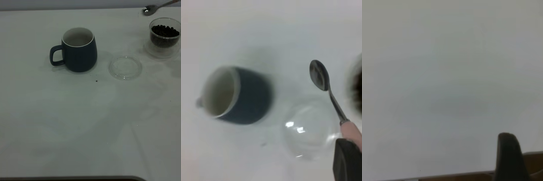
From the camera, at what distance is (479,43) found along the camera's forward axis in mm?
563

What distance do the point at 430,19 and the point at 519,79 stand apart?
0.232m

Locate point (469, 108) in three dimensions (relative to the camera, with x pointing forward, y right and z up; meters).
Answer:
(0.506, 0.032, -0.034)

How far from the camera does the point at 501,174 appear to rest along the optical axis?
9.1cm

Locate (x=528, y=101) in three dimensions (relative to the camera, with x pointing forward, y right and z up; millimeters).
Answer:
(505, 143, -21)

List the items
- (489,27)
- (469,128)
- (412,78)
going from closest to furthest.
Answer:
(469,128) → (412,78) → (489,27)

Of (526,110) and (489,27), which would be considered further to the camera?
(489,27)

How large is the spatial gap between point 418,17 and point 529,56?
0.253m

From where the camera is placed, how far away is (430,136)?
1.601 ft

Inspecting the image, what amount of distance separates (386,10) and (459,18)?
161 millimetres

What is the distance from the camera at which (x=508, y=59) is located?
0.543m

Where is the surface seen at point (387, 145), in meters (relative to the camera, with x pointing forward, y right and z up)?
(0.486, -0.115, -0.097)

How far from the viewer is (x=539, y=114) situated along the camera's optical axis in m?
0.495

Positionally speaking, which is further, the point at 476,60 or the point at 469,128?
the point at 476,60

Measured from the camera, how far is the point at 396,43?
572 millimetres

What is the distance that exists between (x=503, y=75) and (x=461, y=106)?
104 millimetres

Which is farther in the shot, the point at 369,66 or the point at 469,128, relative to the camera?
the point at 369,66

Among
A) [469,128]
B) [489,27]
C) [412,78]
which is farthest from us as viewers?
[489,27]

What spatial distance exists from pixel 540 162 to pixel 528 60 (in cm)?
88.8

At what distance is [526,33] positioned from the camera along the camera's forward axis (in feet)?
1.857

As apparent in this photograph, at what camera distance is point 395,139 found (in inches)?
19.26

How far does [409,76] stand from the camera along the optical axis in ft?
1.769

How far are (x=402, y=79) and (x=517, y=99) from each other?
22.6 cm
